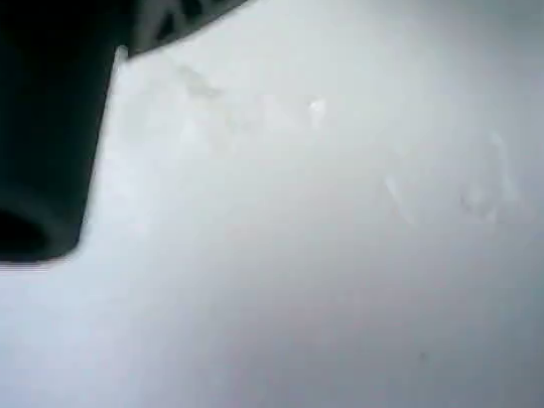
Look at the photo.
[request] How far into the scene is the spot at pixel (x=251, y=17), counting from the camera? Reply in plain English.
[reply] Roughly 3.7 inches from the viewpoint.
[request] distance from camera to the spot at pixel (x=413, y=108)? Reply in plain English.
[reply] Roughly 3.8 inches from the viewpoint.
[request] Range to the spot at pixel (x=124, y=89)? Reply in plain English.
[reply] It's 3.7 inches away.
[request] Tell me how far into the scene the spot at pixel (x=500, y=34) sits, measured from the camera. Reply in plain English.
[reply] Depth: 3.8 inches.
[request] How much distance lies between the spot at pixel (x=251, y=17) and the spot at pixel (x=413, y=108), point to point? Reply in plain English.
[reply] I'd say 1.5 inches.
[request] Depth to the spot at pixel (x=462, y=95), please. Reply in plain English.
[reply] I'd say 3.8 inches.
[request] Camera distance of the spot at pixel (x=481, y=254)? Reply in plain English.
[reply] Roughly 3.9 inches from the viewpoint.
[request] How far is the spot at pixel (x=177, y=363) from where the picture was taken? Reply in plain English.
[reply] I'd estimate 3.9 inches.
